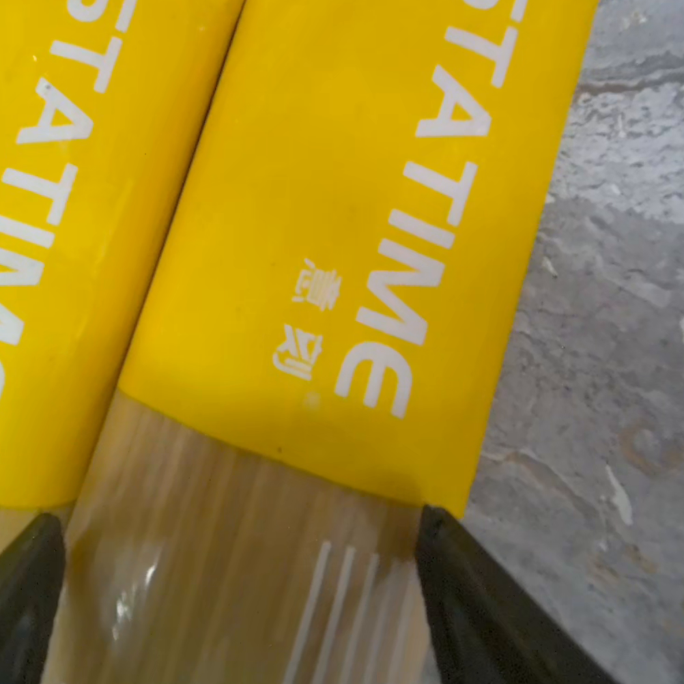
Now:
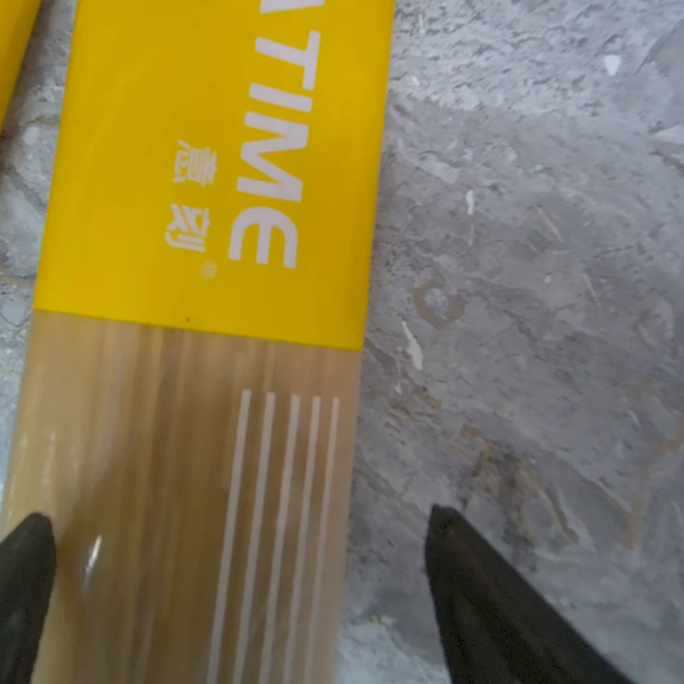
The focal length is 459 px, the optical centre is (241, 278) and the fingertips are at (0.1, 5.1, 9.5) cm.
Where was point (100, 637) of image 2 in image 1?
out of view
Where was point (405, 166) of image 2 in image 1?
[605, 286]
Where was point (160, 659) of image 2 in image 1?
out of view
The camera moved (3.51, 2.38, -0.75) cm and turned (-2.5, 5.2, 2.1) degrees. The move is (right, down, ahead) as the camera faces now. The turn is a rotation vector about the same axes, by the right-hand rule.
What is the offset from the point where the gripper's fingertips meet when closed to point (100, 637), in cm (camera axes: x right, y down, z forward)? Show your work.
Same point in image 1: out of view, so can't triangulate
Estimated depth ~ 9.5 cm
Right of the camera ~ -2.9 cm
Down from the camera ~ 7.0 cm
Offset = (right, down, depth) - fingertips = (-2.9, 7.0, 9.5) - (0.1, 5.1, 9.5) = (-3.0, 1.9, 0.0) cm
Is that point where the fingertips would close? maybe
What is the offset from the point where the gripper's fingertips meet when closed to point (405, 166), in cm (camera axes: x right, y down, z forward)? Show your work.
Same point in image 1: (605, 286)
Lens distortion: small
Corrected for the turn = (605, 286) rotated by (2.5, -5.2, -2.1) degrees = (541, 254)
Parallax in x = 541 - 405 = 136 px
Pixels from centre = 541 - 241 = 300 px
Depth = (focal length * move right - pixels from centre * move ahead) / parallax = (459 * 3.51 - 300 * (-0.75)) / 136 = (1611.09 - (-225)) / 136 = 1836.09 / 136 = 13.5 cm
Right of the camera ~ 4.8 cm
Down from the camera ~ -3.1 cm
Offset = (right, down, depth) - fingertips = (4.8, -3.1, 13.5) - (0.1, 5.1, 9.5) = (4.7, -8.2, 4.0) cm
Is that point where the fingertips would close? no
